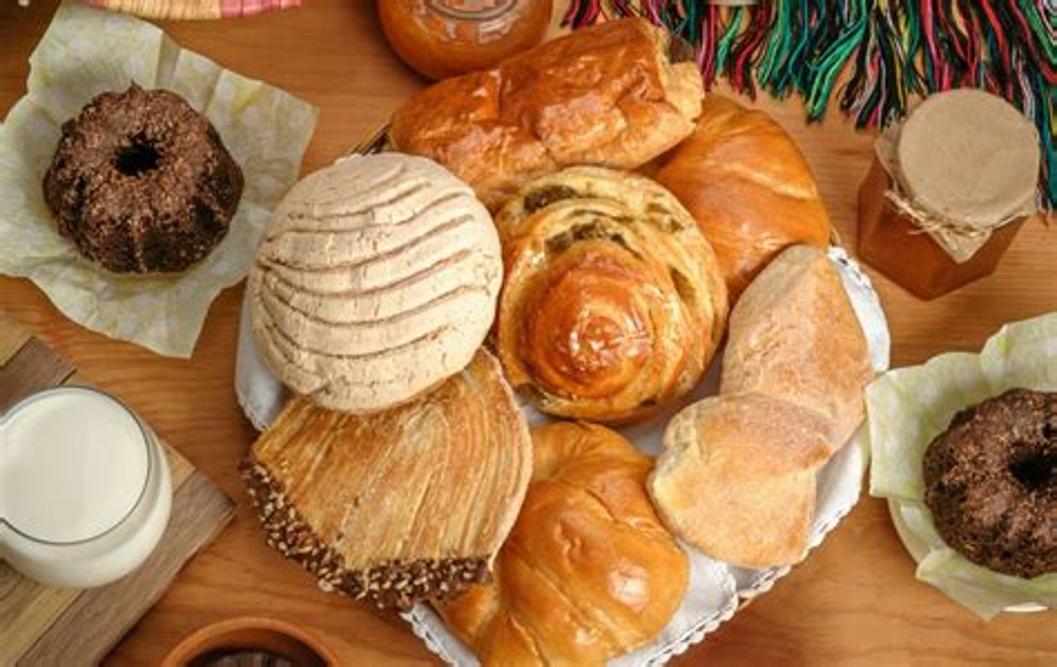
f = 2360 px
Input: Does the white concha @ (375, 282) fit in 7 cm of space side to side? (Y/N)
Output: N
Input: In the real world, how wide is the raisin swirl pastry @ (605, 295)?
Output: about 10.8 cm
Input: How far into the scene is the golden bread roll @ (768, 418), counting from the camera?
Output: about 97.6 cm
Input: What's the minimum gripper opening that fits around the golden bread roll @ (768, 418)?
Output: about 6.1 cm
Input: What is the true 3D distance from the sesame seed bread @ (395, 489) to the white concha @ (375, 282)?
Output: about 8.5 cm
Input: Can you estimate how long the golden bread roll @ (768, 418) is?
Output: about 13.1 cm
